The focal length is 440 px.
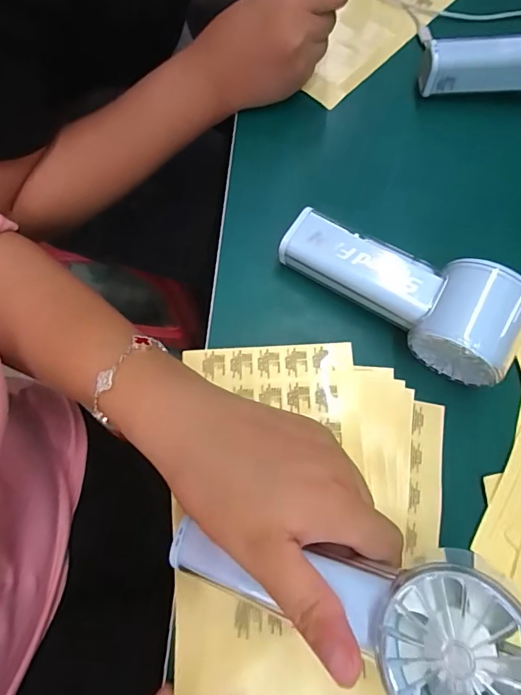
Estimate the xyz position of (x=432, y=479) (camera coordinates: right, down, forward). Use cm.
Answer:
(10.2, 7.4, 26.8)

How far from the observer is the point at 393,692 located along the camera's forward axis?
0.169m

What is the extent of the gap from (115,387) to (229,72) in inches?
9.35

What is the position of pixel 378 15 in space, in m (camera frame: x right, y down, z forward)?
(0.110, -0.308, 0.369)

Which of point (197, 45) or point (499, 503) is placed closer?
point (499, 503)

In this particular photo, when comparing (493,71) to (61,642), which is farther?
(61,642)

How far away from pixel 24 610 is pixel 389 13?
1.815 ft

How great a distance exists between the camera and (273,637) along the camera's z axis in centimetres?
24.8

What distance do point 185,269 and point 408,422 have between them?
31.7 centimetres

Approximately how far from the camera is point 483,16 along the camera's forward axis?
367 millimetres

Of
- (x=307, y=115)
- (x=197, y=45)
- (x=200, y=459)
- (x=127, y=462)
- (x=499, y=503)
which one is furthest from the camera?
(x=127, y=462)

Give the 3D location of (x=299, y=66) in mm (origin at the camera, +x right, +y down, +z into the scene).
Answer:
(29, -203, 294)

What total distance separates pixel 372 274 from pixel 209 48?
0.200 m

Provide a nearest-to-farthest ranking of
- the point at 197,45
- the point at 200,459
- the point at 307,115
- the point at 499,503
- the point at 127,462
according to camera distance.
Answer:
the point at 200,459
the point at 499,503
the point at 197,45
the point at 307,115
the point at 127,462

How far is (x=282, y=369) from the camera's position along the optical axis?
277 millimetres

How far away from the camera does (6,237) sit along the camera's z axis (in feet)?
0.970

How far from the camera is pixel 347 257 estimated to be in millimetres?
272

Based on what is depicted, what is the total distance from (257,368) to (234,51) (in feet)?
0.729

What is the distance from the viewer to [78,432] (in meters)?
0.429

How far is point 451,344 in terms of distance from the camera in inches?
9.44

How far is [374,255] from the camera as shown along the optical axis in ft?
0.882

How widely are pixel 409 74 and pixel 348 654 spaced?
40.1cm

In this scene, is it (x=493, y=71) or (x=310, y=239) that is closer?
(x=310, y=239)
